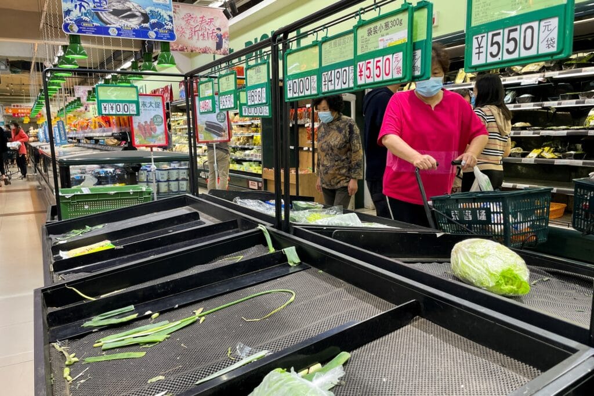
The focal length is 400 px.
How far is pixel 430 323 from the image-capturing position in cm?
108

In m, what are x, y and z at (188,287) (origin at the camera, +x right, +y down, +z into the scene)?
(-0.40, 0.33, 1.48)

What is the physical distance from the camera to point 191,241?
2084 millimetres

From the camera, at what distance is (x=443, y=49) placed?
2.32 metres

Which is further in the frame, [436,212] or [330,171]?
[330,171]

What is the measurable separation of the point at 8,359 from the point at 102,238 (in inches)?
52.4

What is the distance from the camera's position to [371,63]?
1.25 meters

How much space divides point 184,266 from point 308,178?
520 cm

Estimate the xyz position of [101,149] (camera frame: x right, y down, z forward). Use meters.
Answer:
(-4.55, -1.13, 9.30)

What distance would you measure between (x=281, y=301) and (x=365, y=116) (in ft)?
7.99

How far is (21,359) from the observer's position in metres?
2.79

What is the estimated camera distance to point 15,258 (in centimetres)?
503

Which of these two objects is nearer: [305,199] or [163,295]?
[163,295]

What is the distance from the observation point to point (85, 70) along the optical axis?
2908 mm

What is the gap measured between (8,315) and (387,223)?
3371 millimetres

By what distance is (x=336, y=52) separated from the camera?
141cm

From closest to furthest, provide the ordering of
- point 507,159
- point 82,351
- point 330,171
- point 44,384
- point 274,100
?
point 44,384 < point 82,351 < point 274,100 < point 330,171 < point 507,159

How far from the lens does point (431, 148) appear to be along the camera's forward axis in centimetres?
235

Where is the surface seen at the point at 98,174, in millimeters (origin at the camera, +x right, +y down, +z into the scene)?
(-2256, -268, 4543)

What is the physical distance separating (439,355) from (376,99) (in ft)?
8.65

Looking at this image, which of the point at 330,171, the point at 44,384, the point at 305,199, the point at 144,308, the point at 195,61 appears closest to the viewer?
the point at 44,384

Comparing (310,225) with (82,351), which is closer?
(82,351)

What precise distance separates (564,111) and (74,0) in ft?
18.9
